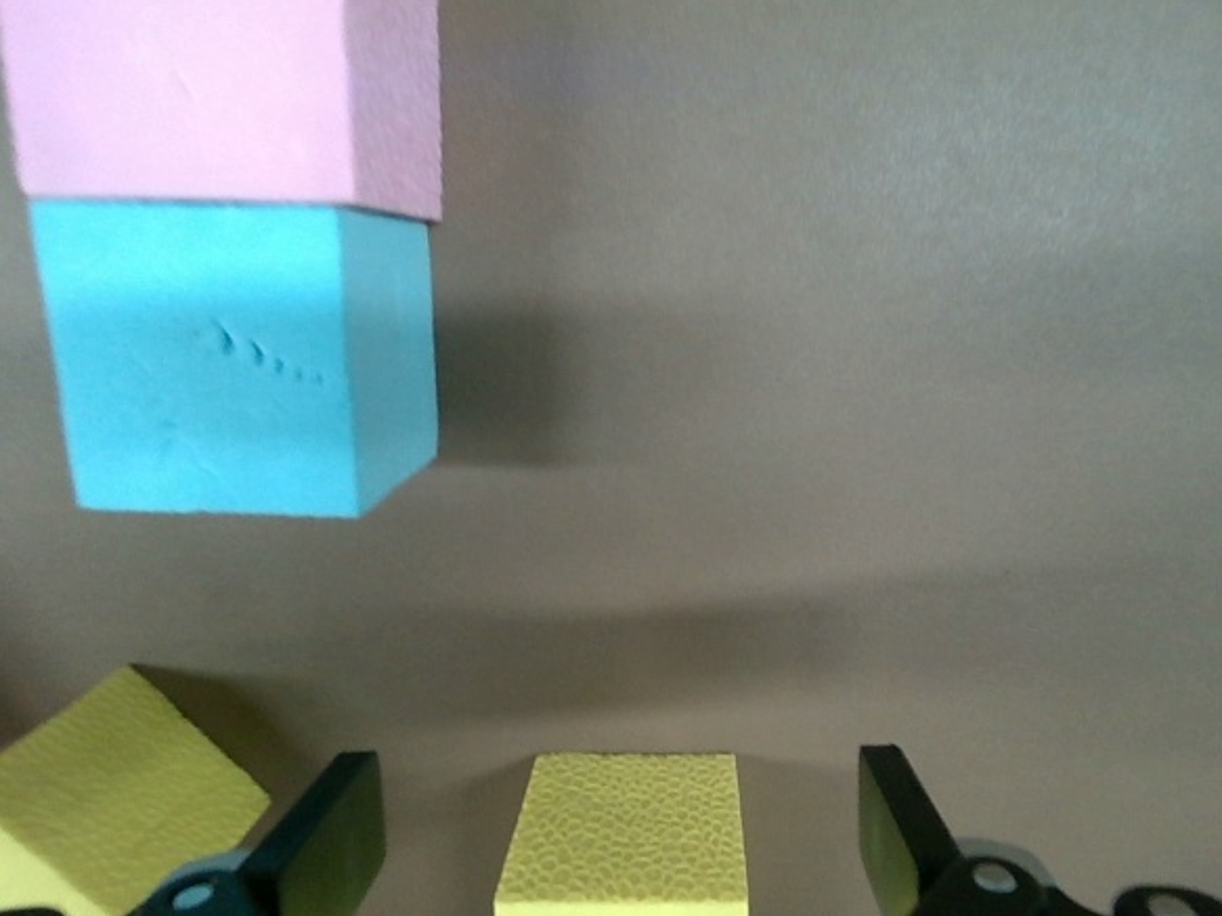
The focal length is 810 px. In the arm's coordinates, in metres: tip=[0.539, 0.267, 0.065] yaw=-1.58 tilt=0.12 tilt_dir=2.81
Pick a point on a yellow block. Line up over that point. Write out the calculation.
Yellow block: at (621, 858)
Going straight down, the gripper lands at: (644, 616)
Gap right in the image ~ -0.005 m
Gap up in the image ~ -0.049 m
Image right, in the arm's axes = (cos(yaw), sin(yaw)) = (cos(-1.58), sin(-1.58)) = (-0.009, -1.000)
Image up, in the arm's axes = (-sin(yaw), cos(yaw)) = (1.000, -0.009)
Move = gap right * image right + gap up * image up = -0.005 * (-0.009, -1.000) + (-0.049) * (1.000, -0.009) = (-0.049, 0.005) m
New position = tip + move = (0.539, 0.267) + (-0.049, 0.005) = (0.490, 0.272) m
Distance to move = sqrt((-0.049)**2 + 0.005**2) = 0.049 m
Lined up already (within 0.02 m)? 0.049 >= 0.02, so no
